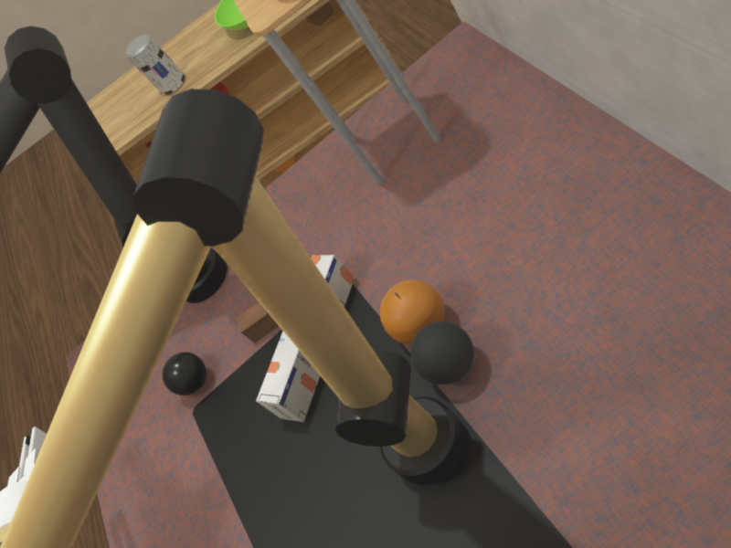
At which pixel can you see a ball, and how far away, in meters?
(441,353), 0.775 meters

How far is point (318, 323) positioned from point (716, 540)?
0.370 metres

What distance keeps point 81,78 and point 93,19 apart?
27.8 cm

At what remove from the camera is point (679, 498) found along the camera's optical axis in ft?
2.134

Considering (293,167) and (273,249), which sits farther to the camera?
(293,167)

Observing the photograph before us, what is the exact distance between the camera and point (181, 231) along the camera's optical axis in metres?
0.451

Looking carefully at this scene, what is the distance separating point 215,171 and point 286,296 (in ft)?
0.432

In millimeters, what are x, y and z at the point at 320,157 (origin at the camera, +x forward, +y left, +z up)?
(1147, 68, 174)

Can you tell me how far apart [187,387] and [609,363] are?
1.703 feet

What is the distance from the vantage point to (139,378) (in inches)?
19.84

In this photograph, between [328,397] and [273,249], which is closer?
[273,249]

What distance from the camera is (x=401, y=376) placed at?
69.7 centimetres

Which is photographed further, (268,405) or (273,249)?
(268,405)

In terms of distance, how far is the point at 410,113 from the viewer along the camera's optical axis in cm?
109.9

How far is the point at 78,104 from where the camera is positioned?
878 millimetres

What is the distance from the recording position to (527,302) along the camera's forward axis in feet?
2.723

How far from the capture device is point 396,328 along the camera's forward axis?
2.729 ft

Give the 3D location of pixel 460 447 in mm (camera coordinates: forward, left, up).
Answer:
(762, -95, -172)
